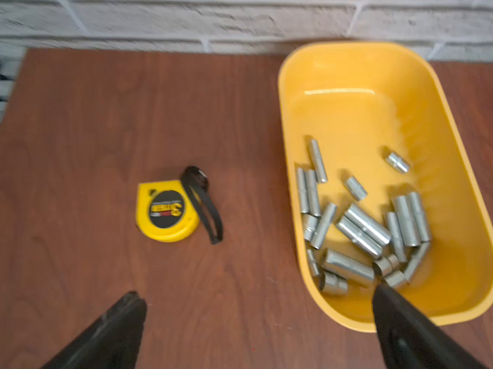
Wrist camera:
<question>If the picture stays fixed, which way must the frame move to put the long slim socket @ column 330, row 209 in the centre, left or right?</question>
<answer>Right.</answer>
<question>Coming at the long slim socket from the side nearest the gripper: is that from the right or left in the image?</question>
<answer>Left.</answer>
